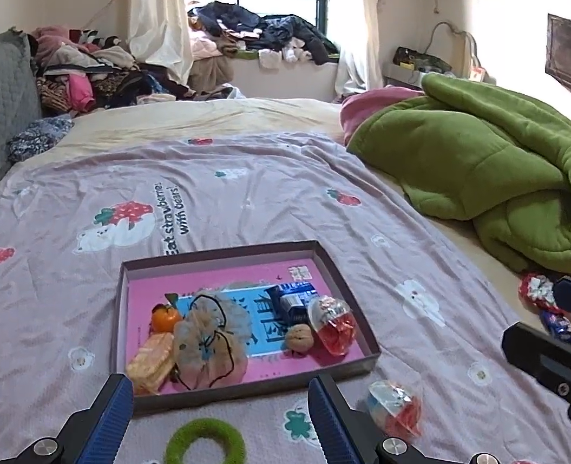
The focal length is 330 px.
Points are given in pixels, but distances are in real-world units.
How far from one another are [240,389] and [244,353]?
4.0cm

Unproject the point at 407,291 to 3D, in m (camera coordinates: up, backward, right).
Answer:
(-0.084, -0.491, 0.191)

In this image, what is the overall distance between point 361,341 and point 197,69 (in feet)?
8.222

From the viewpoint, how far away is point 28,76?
115.5cm

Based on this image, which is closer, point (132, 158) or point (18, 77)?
point (132, 158)

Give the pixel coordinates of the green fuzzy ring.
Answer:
(204, 456)

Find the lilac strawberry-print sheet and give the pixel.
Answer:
(56, 225)

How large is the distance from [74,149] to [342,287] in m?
1.005

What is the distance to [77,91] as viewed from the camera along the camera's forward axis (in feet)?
4.527

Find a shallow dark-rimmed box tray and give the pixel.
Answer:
[348, 294]

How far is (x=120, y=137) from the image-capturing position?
3.439ft

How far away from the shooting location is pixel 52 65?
134.4 centimetres

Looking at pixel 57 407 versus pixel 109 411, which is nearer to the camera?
pixel 109 411

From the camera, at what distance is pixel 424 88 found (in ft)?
2.682

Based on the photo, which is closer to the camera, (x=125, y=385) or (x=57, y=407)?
(x=125, y=385)

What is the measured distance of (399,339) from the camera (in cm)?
40.9

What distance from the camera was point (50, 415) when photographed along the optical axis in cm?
24.8

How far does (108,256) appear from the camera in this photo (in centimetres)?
48.4

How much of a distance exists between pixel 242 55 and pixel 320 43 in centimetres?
70.5

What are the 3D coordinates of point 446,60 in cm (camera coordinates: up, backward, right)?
(181.9, -286.7, 172.0)
